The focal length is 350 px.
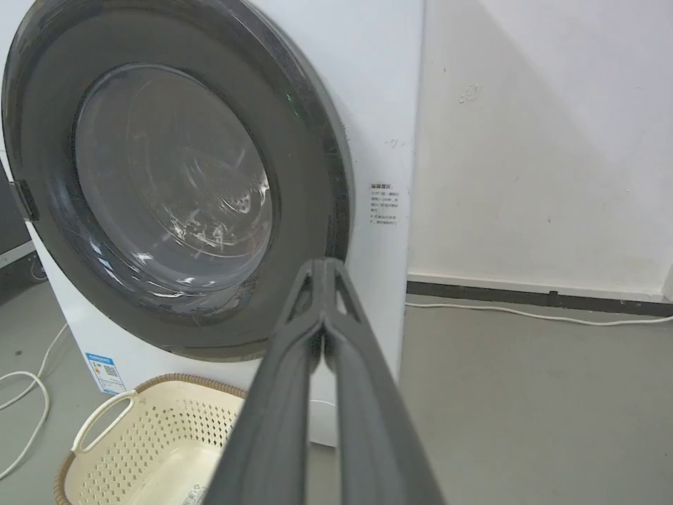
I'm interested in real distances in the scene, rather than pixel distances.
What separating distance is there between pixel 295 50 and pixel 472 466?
675 millimetres

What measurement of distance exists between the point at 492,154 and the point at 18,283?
1.644 metres

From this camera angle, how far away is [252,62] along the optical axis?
0.311 meters

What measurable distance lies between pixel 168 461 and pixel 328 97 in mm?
656

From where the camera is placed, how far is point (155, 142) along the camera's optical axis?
443 mm

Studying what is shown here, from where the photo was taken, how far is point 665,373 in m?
0.749

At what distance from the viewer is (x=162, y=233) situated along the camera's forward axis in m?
0.521

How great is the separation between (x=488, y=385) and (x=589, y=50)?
723 millimetres

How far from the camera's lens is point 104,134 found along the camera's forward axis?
446 mm

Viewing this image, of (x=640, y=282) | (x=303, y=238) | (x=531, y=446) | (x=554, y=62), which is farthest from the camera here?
(x=640, y=282)

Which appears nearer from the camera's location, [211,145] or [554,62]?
[211,145]

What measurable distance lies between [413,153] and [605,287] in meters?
0.855

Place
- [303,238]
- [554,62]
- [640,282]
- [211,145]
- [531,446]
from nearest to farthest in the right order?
1. [303,238]
2. [211,145]
3. [531,446]
4. [554,62]
5. [640,282]

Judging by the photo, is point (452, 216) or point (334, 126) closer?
point (334, 126)

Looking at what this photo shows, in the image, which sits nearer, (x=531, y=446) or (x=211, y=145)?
(x=211, y=145)

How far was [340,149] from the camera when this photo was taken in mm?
321

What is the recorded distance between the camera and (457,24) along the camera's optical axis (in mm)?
733

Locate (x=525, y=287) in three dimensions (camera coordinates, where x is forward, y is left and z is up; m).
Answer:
(0.944, -0.505, -0.093)

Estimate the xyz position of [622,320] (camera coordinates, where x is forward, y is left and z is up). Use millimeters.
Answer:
(900, -733, -176)

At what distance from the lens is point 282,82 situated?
30.9 cm

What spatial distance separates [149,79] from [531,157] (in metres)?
0.795

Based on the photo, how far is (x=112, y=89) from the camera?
16.00 inches

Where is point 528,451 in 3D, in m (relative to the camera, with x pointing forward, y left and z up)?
(0.612, -0.338, -0.351)
